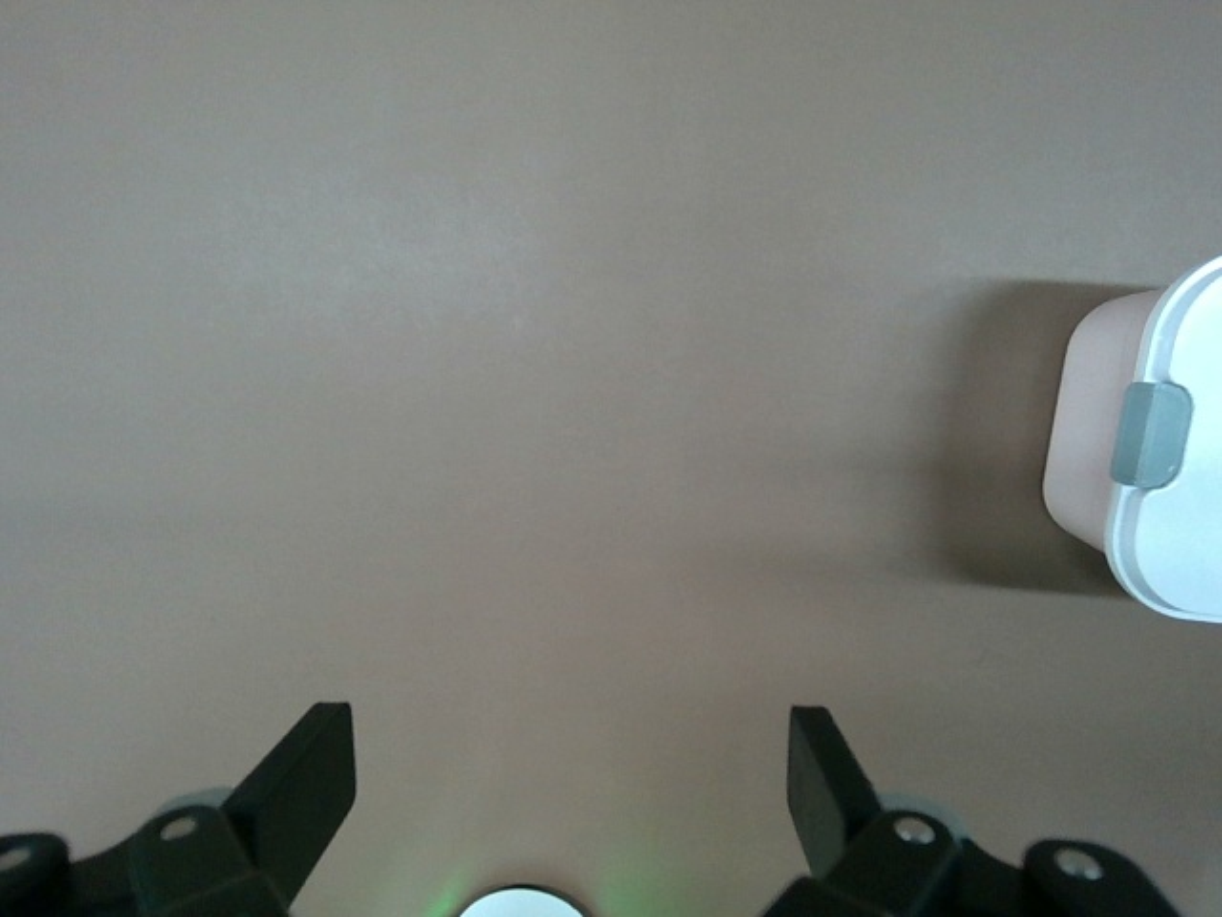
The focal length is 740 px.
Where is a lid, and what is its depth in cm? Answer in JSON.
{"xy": [1165, 526], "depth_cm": 46.6}
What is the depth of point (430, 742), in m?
0.67
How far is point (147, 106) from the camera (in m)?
0.59
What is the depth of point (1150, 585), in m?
0.47
